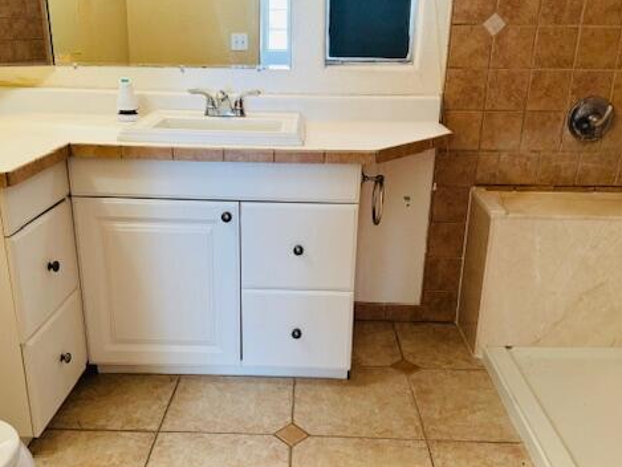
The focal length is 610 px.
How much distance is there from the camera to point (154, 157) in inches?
67.0

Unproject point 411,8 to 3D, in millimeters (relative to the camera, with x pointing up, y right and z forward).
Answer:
(792, 354, 2198)

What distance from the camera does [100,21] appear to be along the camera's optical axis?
214 cm

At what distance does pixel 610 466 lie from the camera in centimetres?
167

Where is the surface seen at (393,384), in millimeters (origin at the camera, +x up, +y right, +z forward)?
(-508, 276, 2071)

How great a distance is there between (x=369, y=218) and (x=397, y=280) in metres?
0.29

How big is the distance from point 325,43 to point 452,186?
707 mm

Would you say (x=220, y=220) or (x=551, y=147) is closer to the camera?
(x=220, y=220)

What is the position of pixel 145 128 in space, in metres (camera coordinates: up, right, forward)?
(0.31, -0.49, 1.78)

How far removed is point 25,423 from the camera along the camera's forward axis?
161 centimetres

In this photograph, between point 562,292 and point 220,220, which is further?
point 562,292

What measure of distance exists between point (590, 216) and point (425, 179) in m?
0.57

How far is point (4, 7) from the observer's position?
2.10 meters

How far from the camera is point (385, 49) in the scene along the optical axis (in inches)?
88.3

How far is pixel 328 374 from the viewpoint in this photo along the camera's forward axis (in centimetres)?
206

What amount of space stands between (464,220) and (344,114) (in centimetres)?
62

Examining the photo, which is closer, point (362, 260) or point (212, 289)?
point (212, 289)

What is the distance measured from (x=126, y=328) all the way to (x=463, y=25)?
4.99 feet

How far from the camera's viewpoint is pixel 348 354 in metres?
1.99

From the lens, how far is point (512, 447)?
177 cm

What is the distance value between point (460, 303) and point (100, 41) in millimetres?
1677
